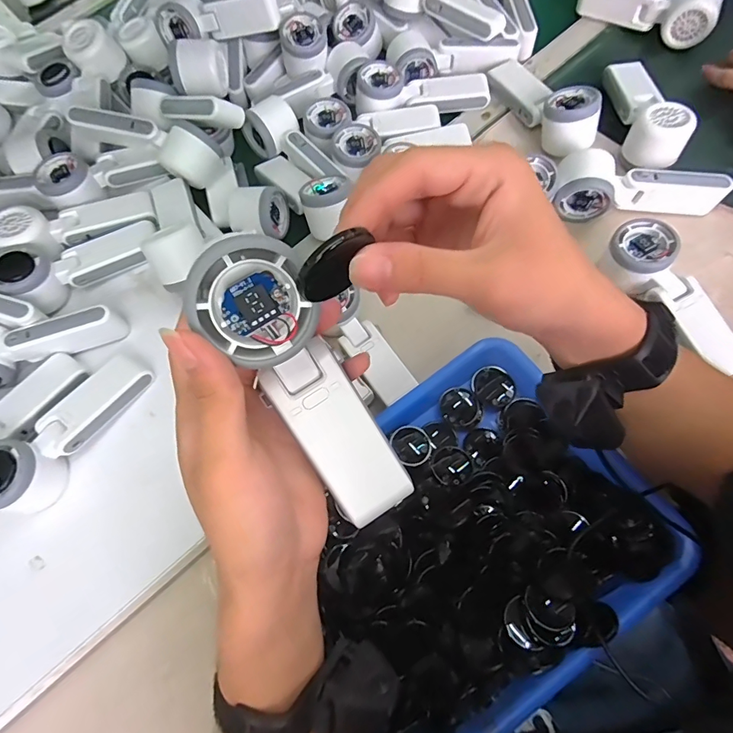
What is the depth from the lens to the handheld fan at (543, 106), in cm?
52.2
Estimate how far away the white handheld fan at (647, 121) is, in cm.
49.8
